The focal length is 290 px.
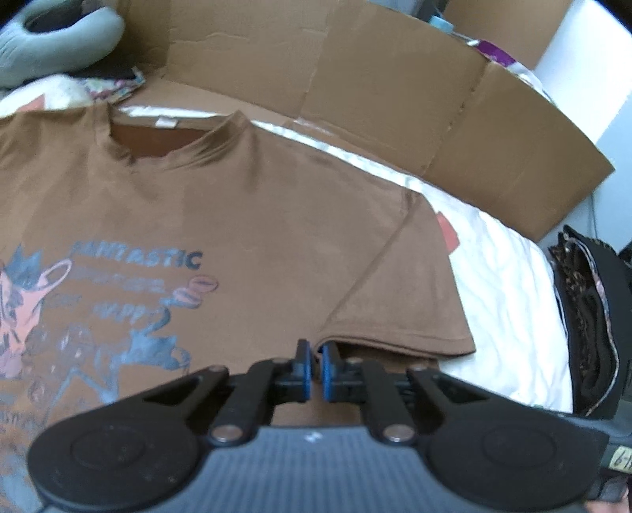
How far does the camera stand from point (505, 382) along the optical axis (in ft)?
0.69

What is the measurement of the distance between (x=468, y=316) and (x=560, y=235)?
24.6 cm

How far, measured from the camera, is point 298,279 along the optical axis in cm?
20.7

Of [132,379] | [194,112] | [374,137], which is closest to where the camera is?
[132,379]

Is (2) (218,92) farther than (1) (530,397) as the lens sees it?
Yes

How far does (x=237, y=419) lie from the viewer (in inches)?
2.41

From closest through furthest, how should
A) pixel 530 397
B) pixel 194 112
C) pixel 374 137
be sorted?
pixel 530 397 → pixel 194 112 → pixel 374 137

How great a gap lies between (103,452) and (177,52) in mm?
583

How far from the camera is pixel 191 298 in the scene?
17.5 centimetres

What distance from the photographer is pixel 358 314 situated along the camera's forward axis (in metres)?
0.18

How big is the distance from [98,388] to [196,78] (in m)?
0.50

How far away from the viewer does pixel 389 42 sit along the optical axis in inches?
10.88

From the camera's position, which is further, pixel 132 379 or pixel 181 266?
pixel 181 266

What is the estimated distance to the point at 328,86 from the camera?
0.35 metres

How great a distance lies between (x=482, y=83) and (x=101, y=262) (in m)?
0.45

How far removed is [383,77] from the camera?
0.32 metres

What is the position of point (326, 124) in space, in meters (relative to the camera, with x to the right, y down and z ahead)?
(0.019, -0.219, 0.394)

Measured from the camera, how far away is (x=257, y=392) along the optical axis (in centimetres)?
7.6

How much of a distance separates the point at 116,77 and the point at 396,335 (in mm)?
540

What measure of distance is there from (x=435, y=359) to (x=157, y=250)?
0.713 feet

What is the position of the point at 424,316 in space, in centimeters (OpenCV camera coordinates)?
(8.1, 3.3, 20.0)

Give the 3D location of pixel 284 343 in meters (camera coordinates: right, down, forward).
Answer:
(-0.018, 0.044, 0.176)
